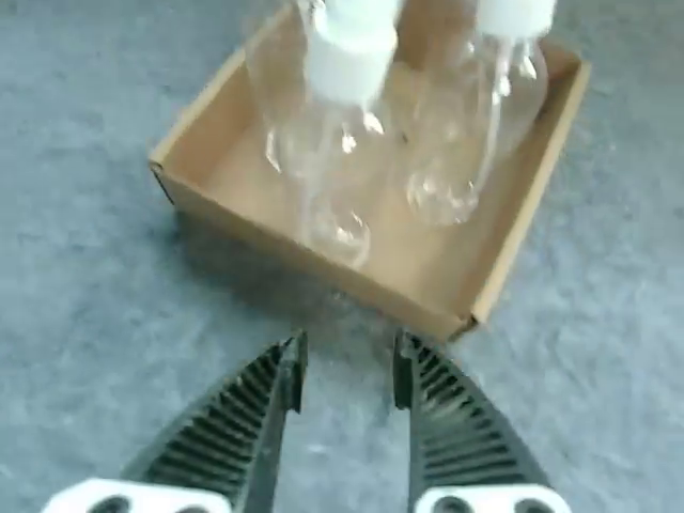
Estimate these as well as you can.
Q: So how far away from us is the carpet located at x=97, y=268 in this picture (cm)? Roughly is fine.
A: Approx. 22 cm.
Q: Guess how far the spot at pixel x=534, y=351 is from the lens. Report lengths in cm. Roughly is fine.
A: Approx. 22 cm.
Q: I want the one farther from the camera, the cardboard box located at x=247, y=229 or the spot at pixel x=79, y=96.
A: The spot at pixel x=79, y=96.
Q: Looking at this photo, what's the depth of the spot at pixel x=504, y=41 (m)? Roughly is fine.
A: Approx. 0.15 m.
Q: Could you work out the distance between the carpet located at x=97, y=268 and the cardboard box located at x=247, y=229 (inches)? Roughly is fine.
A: Approx. 3 in.
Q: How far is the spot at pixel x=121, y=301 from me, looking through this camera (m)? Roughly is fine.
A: Approx. 0.21 m.
